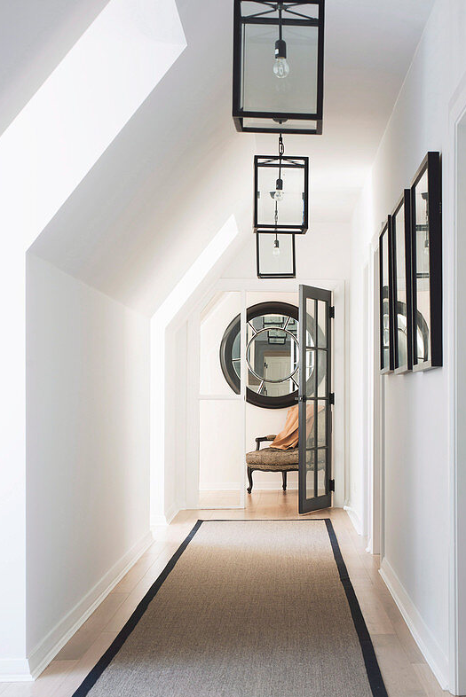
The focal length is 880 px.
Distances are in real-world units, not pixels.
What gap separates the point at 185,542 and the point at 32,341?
315cm

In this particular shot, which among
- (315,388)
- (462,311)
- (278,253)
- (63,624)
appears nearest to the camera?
(462,311)

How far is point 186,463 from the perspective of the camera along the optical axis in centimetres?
794

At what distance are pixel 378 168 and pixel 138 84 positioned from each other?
2626mm

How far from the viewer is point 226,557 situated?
562cm

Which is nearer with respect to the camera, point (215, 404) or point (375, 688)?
point (375, 688)

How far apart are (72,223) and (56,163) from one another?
0.32 meters

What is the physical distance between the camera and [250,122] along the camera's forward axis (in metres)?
2.85

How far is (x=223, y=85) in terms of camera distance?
13.8ft

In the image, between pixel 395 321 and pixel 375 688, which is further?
pixel 395 321

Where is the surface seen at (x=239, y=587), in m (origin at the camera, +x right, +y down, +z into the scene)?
(0.03, 1.30, 4.74)

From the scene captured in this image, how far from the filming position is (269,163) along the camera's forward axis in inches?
164

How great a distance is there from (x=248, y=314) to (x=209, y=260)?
7.68 feet

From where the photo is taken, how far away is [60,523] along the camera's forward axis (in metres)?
3.78

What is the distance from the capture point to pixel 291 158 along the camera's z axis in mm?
4176

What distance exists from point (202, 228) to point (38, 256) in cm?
271

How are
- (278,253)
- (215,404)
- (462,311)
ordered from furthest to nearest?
(215,404) > (278,253) > (462,311)

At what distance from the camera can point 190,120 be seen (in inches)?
160

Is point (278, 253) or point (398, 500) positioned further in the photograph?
point (278, 253)

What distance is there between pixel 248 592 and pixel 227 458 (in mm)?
4850

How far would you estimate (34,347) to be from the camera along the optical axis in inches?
135

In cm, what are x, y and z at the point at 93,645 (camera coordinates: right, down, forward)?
(-59, 125, 367)

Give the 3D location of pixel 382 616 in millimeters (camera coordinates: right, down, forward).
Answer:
(704, 1269, 4144)
